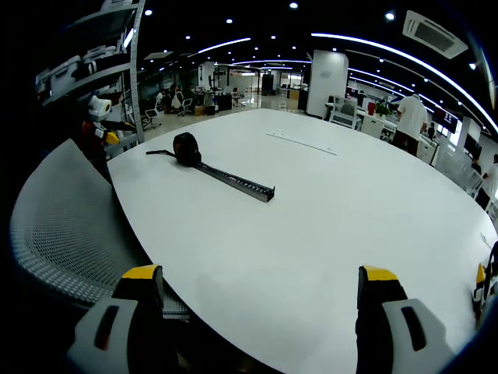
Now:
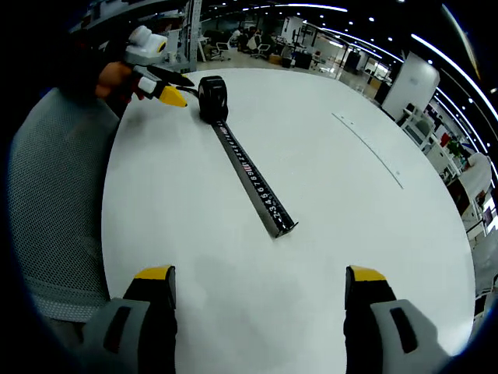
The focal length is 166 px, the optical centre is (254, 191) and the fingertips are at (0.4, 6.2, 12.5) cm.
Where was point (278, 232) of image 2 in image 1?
[267, 197]
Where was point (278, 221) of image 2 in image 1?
[265, 192]
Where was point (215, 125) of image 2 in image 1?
[196, 166]
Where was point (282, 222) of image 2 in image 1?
[267, 192]
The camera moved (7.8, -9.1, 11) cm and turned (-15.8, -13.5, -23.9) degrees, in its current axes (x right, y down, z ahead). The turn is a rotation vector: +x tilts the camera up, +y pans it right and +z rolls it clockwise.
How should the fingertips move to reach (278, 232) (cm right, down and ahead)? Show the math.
Match in image 1: (267, 197)
Lens distortion: small
With the camera's turn undone = (267, 197) rotated by (15.8, 13.5, 23.9) degrees = (314, 165)
Parallax in y = 165 - 232 = -67 px
Pixels from centre = 165 - 191 = -26 px
Depth = (focal length · move down - pixels from centre · move ahead) / parallax = (166 · (-9.1) - (-26) · 11) / (-67) = (-1510.6 - (-286)) / (-67) = -1224.6 / (-67) = 18.3 cm
Right of the camera ≈ 2.8 cm
Down from the camera ≈ 4.6 cm
Offset = (right, down, depth) - fingertips = (2.8, 4.6, 18.3) - (0.4, 6.2, 12.5) = (2.4, -1.6, 5.8) cm
Between the fingers? no
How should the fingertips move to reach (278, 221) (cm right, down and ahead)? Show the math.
Match in image 1: (265, 192)
Lens distortion: small
With the camera's turn undone = (265, 192) rotated by (15.8, 13.5, 23.9) degrees = (314, 159)
Parallax in y = 159 - 221 = -62 px
Pixels from centre = 159 - 191 = -32 px
Depth = (focal length · move down - pixels from centre · move ahead) / parallax = (166 · (-9.1) - (-32) · 11) / (-62) = (-1510.6 - (-352)) / (-62) = -1158.6 / (-62) = 18.7 cm
Right of the camera = (x - centre x) · depth / focal length = (278 - 254) · 18.7 / 166 = 2.7 cm
Down from the camera = (y - centre y) · depth / focal length = (221 - 191) · 18.7 / 166 = 3.4 cm
Offset = (right, down, depth) - fingertips = (2.7, 3.4, 18.7) - (0.4, 6.2, 12.5) = (2.3, -2.8, 6.2) cm
Between the fingers? no
